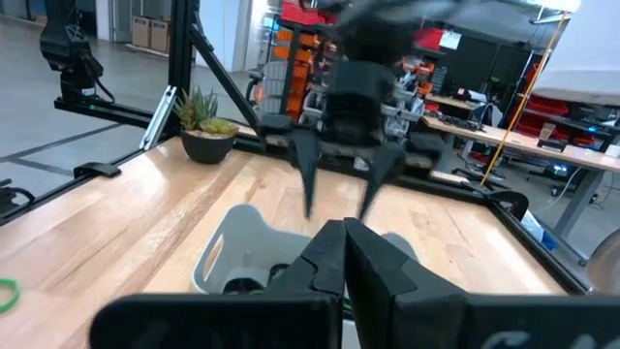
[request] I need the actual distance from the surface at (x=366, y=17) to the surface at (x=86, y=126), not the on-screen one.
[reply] Approximately 129.0 inches.
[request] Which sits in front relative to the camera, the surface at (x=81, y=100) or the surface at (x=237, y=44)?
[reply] The surface at (x=81, y=100).
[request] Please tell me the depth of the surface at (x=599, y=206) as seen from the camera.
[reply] Approximately 138.5 inches.
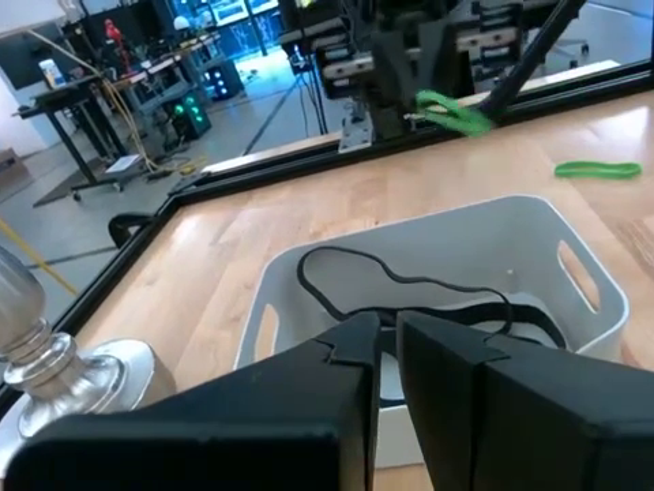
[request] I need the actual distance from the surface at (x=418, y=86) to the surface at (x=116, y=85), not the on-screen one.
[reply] Approximately 148.2 inches.
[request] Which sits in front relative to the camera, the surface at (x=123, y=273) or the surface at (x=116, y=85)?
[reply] The surface at (x=123, y=273).
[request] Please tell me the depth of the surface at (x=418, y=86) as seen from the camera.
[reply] Approximately 15.0 inches.
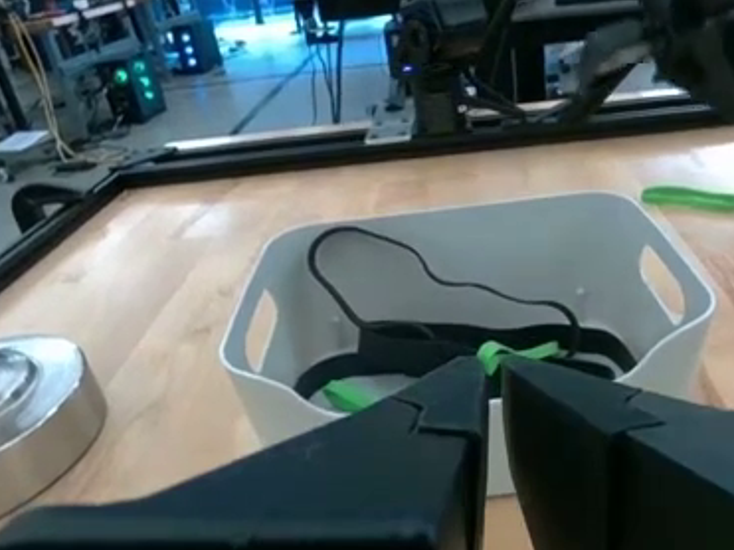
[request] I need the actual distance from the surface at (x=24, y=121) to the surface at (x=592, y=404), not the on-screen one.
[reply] Approximately 162.6 inches.
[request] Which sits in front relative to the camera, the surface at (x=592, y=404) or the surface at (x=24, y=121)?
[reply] The surface at (x=592, y=404).
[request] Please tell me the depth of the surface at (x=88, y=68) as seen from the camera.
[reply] Approximately 143.1 inches.
